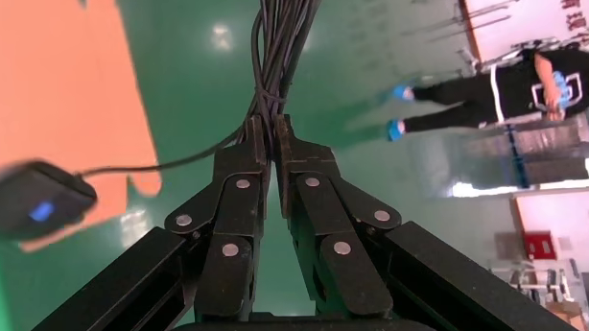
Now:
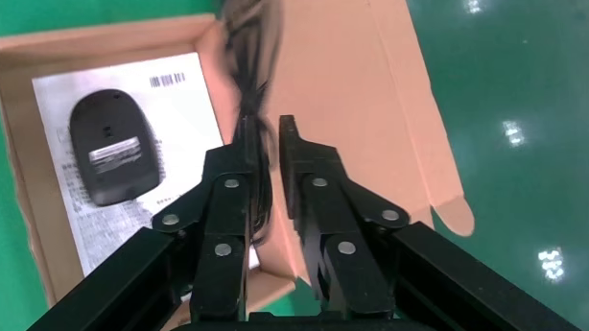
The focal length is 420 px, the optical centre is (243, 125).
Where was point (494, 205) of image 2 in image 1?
[188, 181]
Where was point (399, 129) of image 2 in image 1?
[102, 114]
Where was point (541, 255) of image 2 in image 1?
hidden
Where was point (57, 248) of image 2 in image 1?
out of view
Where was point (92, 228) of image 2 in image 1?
out of view
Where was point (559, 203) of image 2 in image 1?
hidden
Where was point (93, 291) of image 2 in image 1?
on the gripper
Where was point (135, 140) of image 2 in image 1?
out of view
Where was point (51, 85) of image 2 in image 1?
out of view
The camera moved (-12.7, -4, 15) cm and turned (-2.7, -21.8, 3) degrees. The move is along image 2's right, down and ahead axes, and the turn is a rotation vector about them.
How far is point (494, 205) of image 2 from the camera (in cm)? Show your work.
In image 1: (188, 181)
Lens distortion: small
With the camera's turn undone = (188, 181) rotated by (2.7, 21.8, -3) degrees = (353, 160)
Disparity in x = 353 - 494 = -141 px
Pixels from centre = 353 - 243 = 110 px
Depth = (focal length * move right - pixels from centre * move ahead) / disparity = (420 * (-12.7) - 110 * 15) / (-141) = (-5334 - 1650) / (-141) = -6984 / (-141) = 49.5 cm
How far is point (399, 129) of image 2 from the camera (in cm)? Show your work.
In image 1: (102, 114)
Lens distortion: small
With the camera's turn undone = (102, 114) rotated by (2.7, 21.8, -3) degrees = (266, 98)
Disparity in x = 266 - 399 = -133 px
Pixels from centre = 266 - 243 = 23 px
Depth = (focal length * move right - pixels from centre * move ahead) / disparity = (420 * (-12.7) - 23 * 15) / (-133) = (-5334 - 345) / (-133) = -5679 / (-133) = 42.7 cm
